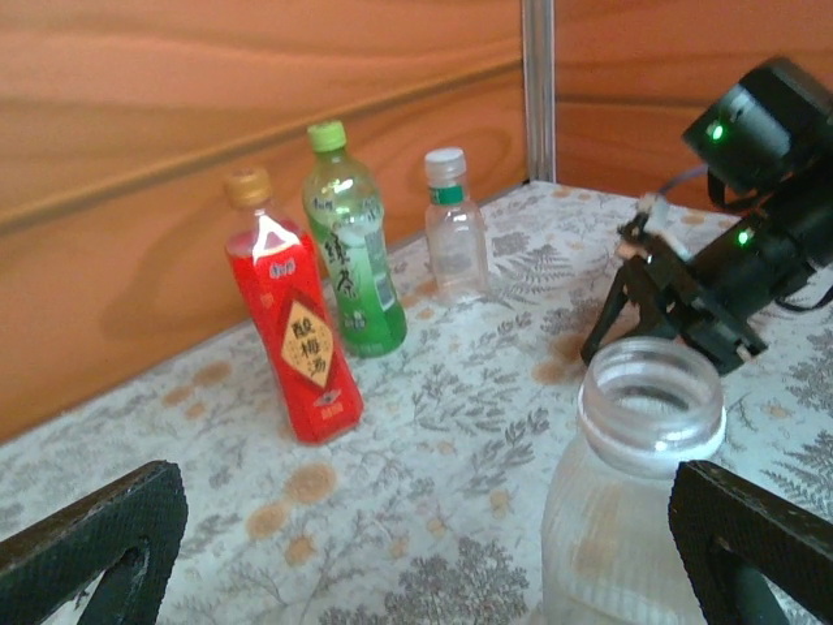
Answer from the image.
| the green bottle @ (342, 202)/the green label @ (449, 194) farther from lens | The green label. |
| 3D distance between the cap @ (328, 136) and the green bottle @ (342, 202) | 5 cm. |
